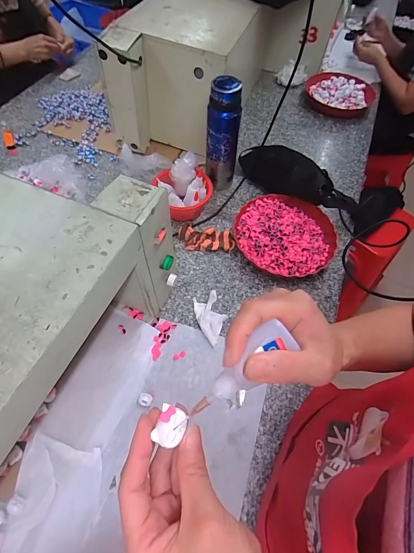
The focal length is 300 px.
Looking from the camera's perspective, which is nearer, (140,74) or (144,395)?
(144,395)

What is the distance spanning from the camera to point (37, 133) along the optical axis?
962 mm

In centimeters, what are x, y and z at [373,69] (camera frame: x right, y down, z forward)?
(67.4, -83.4, 120.0)

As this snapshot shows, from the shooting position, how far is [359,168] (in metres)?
0.933

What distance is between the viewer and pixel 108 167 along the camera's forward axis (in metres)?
0.899

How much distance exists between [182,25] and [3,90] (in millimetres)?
985

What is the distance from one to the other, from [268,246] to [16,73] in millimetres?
1361

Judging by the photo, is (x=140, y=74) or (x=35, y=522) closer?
(x=35, y=522)

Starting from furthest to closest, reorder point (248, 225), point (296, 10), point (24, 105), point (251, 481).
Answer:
point (24, 105)
point (296, 10)
point (248, 225)
point (251, 481)

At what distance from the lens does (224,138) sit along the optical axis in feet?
2.369

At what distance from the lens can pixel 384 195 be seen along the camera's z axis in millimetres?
1141

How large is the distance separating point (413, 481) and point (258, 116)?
1105mm

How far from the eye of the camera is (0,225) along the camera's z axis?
16.02 inches

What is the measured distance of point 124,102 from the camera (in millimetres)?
774

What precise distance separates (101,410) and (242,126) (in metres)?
0.937

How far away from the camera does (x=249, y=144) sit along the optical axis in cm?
97.7

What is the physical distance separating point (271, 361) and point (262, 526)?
0.352m

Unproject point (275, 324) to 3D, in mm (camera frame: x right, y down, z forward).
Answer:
(48, 33, 211)

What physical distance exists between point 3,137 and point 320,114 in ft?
3.465

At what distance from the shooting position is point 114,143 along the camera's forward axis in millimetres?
906

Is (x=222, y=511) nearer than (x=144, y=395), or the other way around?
(x=222, y=511)

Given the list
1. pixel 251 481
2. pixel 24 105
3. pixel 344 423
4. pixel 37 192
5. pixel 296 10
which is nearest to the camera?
pixel 344 423

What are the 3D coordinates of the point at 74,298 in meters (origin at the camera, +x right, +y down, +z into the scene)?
(-0.154, 0.025, 0.358)
